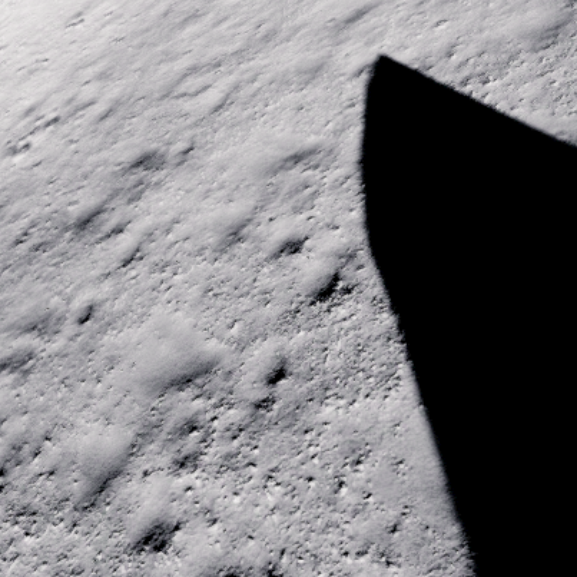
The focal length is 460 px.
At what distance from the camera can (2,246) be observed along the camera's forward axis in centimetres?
1082

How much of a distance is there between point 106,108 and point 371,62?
7.66 meters

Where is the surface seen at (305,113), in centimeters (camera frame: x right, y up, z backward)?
(32, 338, -857)

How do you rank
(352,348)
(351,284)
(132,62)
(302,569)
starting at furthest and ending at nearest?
1. (132,62)
2. (351,284)
3. (352,348)
4. (302,569)

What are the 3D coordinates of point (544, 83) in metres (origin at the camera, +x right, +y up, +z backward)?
(3.68, 2.98, -6.60)

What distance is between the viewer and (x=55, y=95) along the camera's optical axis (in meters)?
13.8

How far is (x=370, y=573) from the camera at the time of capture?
176 inches

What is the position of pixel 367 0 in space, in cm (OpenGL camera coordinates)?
(171, 630, -960)

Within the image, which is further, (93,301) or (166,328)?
(93,301)

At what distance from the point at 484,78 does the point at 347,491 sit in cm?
634

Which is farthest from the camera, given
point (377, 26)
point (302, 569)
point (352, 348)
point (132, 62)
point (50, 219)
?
point (132, 62)

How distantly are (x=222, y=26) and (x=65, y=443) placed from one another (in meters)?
10.7

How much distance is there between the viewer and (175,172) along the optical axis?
937 cm

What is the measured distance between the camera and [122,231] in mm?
9049

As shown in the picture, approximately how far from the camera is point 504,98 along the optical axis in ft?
22.3

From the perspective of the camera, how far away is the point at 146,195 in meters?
9.36

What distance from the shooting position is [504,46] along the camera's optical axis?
23.9 feet

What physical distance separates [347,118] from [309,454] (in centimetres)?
567

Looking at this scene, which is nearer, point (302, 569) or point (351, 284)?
point (302, 569)

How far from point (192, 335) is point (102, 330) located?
197 cm

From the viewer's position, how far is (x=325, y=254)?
21.9 feet

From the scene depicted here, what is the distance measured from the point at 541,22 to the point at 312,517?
791cm

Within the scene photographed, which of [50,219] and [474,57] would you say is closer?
[474,57]
